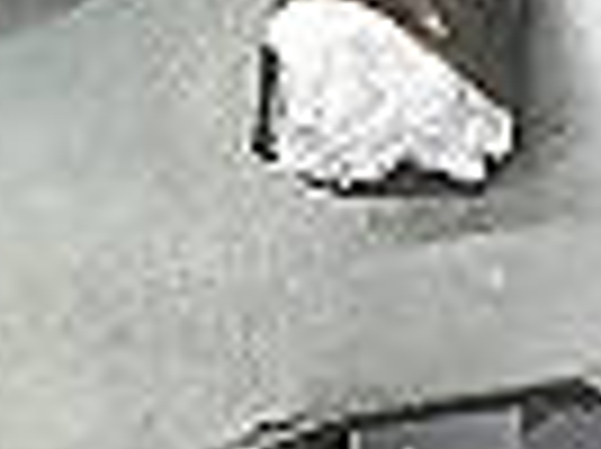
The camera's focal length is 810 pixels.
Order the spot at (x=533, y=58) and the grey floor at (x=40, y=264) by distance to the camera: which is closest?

The spot at (x=533, y=58).

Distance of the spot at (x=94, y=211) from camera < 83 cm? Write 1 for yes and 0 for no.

0

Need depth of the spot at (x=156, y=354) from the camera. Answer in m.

Maybe 1.242 m.

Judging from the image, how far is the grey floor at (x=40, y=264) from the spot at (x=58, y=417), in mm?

That's roughly 271 mm.

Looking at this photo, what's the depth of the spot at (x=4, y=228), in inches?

Depth: 58.7 in.

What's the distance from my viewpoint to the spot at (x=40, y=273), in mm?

It's about 1422 mm away.

